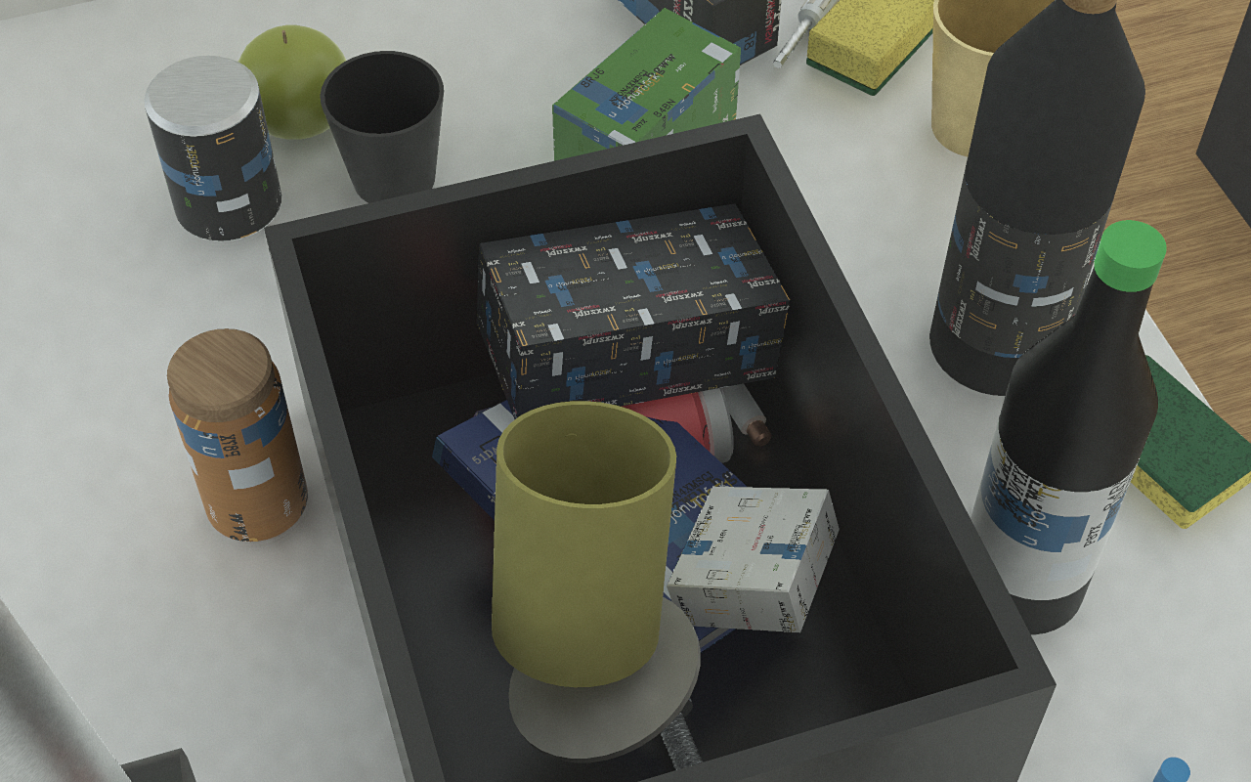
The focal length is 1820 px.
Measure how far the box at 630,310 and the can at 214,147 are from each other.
325 mm
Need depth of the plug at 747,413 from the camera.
1138 mm
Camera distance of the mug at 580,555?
852 mm
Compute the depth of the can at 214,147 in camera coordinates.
1175 mm
